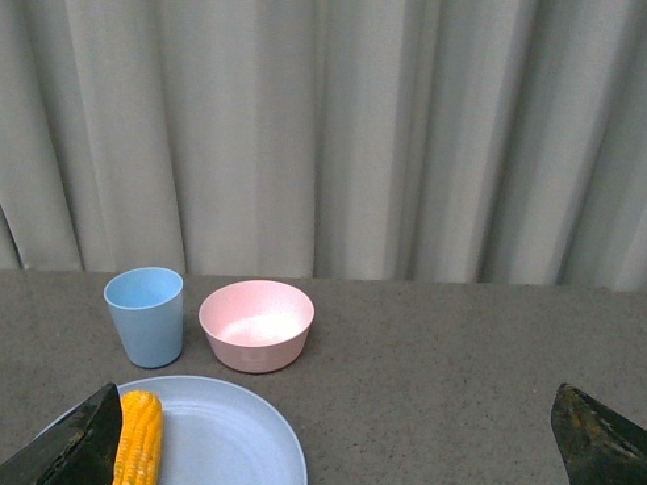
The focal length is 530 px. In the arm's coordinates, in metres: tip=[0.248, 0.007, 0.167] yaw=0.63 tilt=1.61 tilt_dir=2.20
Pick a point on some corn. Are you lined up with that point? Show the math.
Corn: at (130, 483)
Where the gripper would land, going straight down: below the image
Gap right in the image ≈ -0.120 m
Gap up in the image ≈ 0.177 m
Image right, in the arm's axes = (cos(yaw), sin(yaw)) = (cos(0.63), sin(0.63)) = (0.808, 0.589)
Image up, in the arm's axes = (-sin(yaw), cos(yaw)) = (-0.589, 0.808)
Move = gap right * image right + gap up * image up = -0.120 * (0.808, 0.589) + 0.177 * (-0.589, 0.808) = (-0.201, 0.072) m
Goal = tip + move = (0.248, 0.007) + (-0.201, 0.072) = (0.047, 0.079) m
Length of the move = sqrt((-0.201)^2 + 0.072^2) = 0.214 m
Lined up (within 0.02 m)? 0.214 >= 0.02, so no
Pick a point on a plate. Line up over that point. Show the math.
Plate: at (242, 483)
Where the gripper would land, going straight down: below the image
Gap right in the image ≈ -0.047 m
Gap up in the image ≈ 0.210 m
Image right, in the arm's axes = (cos(yaw), sin(yaw)) = (cos(0.63), sin(0.63)) = (0.808, 0.589)
Image up, in the arm's axes = (-sin(yaw), cos(yaw)) = (-0.589, 0.808)
Move = gap right * image right + gap up * image up = -0.047 * (0.808, 0.589) + 0.210 * (-0.589, 0.808) = (-0.162, 0.142) m
Goal = tip + move = (0.248, 0.007) + (-0.162, 0.142) = (0.086, 0.149) m
Length of the move = sqrt((-0.162)^2 + 0.142^2) = 0.215 m
Lined up before the move (within 0.02 m)? 0.215 >= 0.02, so no
